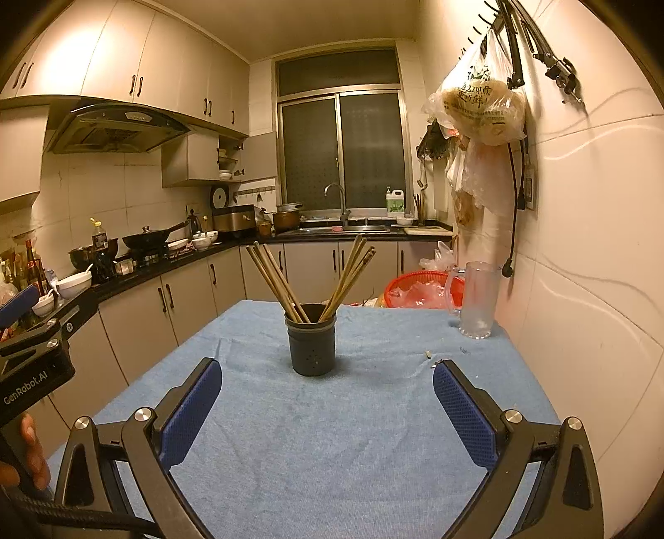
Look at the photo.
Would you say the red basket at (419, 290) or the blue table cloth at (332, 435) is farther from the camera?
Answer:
The red basket
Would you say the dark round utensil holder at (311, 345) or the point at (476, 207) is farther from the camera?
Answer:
The point at (476, 207)
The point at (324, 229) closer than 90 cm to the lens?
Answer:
No
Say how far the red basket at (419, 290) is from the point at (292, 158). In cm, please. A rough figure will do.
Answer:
Around 184 cm
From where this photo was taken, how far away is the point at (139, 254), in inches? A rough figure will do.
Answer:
Around 46 in
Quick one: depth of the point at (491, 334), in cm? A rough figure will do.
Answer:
Around 47 cm
